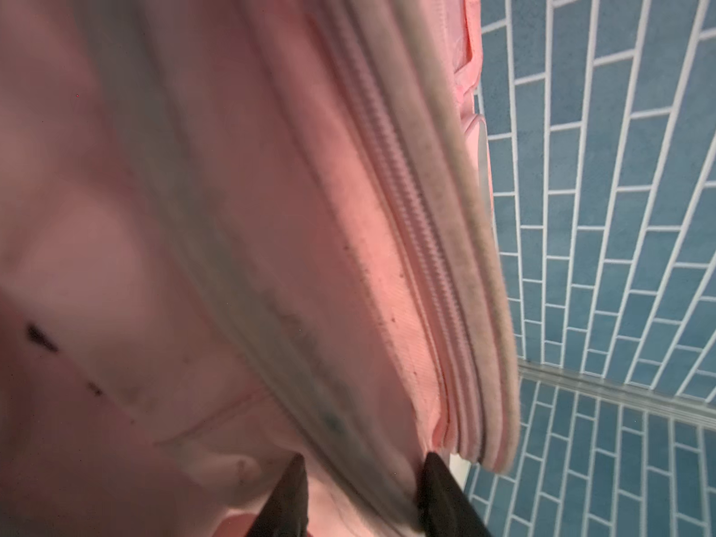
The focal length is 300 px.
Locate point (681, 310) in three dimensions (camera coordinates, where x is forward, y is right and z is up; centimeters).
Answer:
(48.1, 53.4, -6.5)

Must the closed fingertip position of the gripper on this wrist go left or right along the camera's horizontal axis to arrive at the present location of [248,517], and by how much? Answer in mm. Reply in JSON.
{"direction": "left", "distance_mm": 32}

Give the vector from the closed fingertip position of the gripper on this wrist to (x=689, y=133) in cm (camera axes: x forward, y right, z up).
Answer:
(25.9, 37.8, 20.2)

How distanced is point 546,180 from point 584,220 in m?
0.09

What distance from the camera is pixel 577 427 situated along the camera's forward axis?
0.66 meters

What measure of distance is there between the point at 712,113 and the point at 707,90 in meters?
0.03

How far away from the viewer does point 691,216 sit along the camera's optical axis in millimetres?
396

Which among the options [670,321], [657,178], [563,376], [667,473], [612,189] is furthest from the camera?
[563,376]

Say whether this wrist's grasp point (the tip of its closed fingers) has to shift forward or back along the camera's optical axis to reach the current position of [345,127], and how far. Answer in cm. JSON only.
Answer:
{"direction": "back", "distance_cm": 2.6}

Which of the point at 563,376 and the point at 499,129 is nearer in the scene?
the point at 499,129

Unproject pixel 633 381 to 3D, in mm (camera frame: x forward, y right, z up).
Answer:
(640, 615, -236)

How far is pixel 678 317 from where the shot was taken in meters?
0.49

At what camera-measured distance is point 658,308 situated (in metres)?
0.50

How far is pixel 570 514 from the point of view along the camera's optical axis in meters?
0.56

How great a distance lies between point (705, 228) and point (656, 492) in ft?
1.61

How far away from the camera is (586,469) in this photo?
60.4cm

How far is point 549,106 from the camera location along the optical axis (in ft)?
1.32

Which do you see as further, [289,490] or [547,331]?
[547,331]

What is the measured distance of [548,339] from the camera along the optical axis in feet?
2.26

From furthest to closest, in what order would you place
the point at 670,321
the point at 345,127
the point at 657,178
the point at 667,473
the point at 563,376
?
the point at 563,376
the point at 667,473
the point at 670,321
the point at 657,178
the point at 345,127

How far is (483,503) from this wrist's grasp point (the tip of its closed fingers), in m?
0.75

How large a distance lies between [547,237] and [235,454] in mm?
582

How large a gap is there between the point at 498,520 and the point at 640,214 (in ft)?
2.00

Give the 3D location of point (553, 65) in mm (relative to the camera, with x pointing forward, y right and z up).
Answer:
(375, 235, 226)

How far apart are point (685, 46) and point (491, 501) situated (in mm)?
760

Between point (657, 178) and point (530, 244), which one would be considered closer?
point (657, 178)

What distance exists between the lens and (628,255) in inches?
18.49
